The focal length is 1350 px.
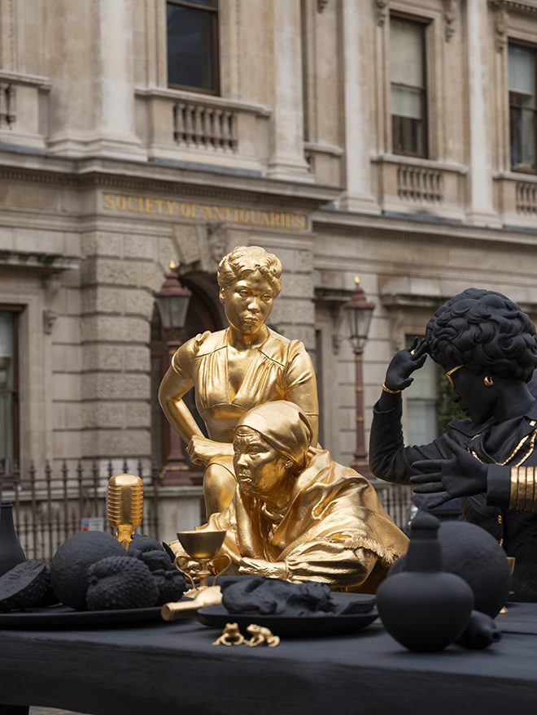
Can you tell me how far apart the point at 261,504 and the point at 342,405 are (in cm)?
1656

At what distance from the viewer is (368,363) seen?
890 inches

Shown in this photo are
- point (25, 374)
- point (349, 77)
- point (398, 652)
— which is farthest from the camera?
point (349, 77)

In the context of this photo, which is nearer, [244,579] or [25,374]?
[244,579]

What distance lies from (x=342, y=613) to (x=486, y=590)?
38cm

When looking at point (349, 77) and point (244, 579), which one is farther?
point (349, 77)

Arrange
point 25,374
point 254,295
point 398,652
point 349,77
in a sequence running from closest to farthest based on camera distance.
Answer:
point 398,652, point 254,295, point 25,374, point 349,77

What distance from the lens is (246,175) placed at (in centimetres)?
1991

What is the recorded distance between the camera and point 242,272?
22.2 ft

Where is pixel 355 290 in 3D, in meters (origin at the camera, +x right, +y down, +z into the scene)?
(1.29, -1.00, 20.05)

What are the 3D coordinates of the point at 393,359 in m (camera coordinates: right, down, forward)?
(0.48, 0.01, 5.20)

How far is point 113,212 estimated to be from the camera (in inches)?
733

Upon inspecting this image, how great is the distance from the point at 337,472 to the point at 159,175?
531 inches

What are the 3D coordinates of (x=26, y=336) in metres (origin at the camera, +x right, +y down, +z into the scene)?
(-3.29, -0.28, 18.34)

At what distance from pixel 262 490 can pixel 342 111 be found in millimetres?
18077

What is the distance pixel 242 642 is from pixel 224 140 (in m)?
17.3

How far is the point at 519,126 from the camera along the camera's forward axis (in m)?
26.3

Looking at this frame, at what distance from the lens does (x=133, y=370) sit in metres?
18.7

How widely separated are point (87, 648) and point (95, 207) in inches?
600

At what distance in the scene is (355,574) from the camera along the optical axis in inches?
215

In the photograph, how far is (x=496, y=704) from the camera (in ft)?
9.25

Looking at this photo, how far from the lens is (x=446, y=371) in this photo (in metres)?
4.76

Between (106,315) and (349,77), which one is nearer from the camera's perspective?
(106,315)
